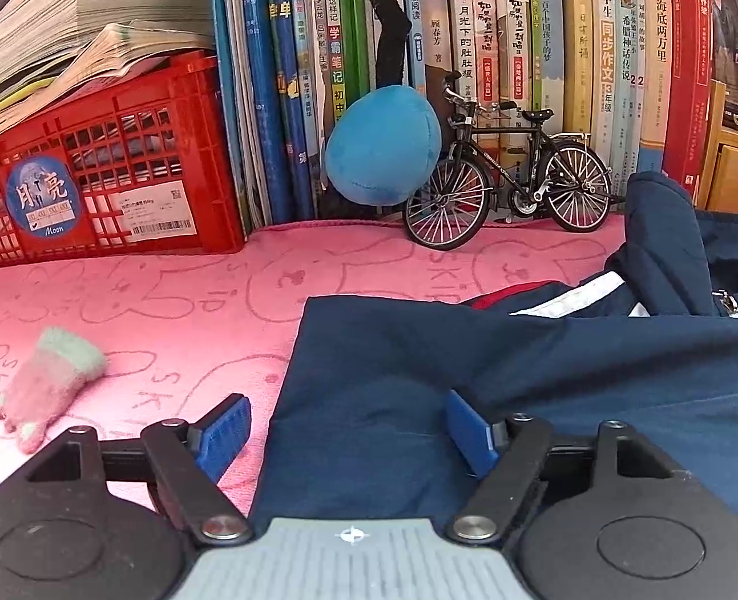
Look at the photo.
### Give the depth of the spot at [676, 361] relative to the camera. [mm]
135 millimeters.

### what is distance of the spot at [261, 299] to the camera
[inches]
9.3 inches.

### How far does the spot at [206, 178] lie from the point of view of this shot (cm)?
25.9 centimeters.

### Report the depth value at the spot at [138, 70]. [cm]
19.6 centimeters.

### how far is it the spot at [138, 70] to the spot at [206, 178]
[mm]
87 millimeters.

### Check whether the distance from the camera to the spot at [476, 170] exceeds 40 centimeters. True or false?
False.

